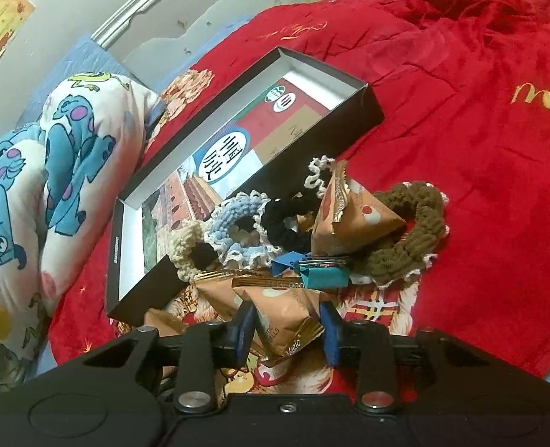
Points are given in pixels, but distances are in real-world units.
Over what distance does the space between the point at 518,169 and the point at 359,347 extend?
14.2 cm

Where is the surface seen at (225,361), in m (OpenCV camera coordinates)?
(-0.016, 0.043, 0.089)

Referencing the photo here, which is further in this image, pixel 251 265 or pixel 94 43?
pixel 94 43

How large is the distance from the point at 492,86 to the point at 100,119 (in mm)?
575

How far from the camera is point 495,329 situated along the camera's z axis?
10.7 centimetres

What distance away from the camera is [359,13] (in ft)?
1.084

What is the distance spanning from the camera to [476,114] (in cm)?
17.4

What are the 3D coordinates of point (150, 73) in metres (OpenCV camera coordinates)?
(-0.518, -0.622, 1.112)

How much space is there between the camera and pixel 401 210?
0.540ft

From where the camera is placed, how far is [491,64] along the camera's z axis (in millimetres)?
185

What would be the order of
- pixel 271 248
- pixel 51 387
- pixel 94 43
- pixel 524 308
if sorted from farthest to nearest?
pixel 94 43, pixel 271 248, pixel 524 308, pixel 51 387

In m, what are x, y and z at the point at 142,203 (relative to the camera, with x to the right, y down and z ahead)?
(-0.193, -0.030, 0.424)

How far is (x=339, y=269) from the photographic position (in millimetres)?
165

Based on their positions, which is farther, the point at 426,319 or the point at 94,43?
the point at 94,43

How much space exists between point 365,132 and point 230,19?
48.85 inches

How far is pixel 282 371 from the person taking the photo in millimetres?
173

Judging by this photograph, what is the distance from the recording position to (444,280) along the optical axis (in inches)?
5.28

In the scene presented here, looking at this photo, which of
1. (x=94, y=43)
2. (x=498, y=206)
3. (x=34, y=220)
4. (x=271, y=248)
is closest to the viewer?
(x=498, y=206)

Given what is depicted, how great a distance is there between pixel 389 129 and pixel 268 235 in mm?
123

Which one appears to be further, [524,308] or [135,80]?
[135,80]

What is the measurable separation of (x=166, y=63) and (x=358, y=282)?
1284 mm

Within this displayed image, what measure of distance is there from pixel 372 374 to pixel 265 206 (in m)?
0.159

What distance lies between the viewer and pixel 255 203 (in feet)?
0.755
